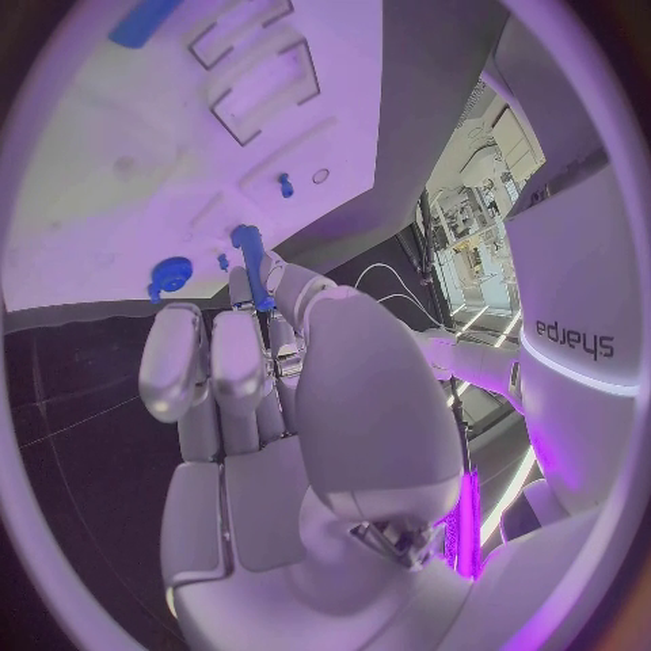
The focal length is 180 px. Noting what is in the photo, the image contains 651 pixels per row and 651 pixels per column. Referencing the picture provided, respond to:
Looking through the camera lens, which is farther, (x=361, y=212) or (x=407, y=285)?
(x=407, y=285)

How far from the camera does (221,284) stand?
0.356 meters

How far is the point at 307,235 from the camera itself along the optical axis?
0.357 meters

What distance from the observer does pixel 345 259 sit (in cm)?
68.7

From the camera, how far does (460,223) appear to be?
7.890 feet

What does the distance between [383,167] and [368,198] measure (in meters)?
0.078

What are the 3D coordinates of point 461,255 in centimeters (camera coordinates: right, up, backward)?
(252.6, 97.7, -254.8)

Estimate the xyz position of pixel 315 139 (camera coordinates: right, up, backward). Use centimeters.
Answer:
(-0.3, 14.7, -14.5)

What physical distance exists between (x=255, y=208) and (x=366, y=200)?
22.1 centimetres

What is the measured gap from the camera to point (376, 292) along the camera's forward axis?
2.391 ft

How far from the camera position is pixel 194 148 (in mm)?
97

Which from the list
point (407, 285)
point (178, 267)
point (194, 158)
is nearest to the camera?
point (194, 158)

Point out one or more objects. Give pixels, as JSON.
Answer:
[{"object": "blue stick", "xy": [250, 262]}]

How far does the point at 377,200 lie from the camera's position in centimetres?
33.5

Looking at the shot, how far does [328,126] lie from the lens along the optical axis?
13.7 centimetres

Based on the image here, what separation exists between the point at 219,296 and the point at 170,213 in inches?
11.55

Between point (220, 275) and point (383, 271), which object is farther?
point (383, 271)

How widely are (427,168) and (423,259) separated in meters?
0.460
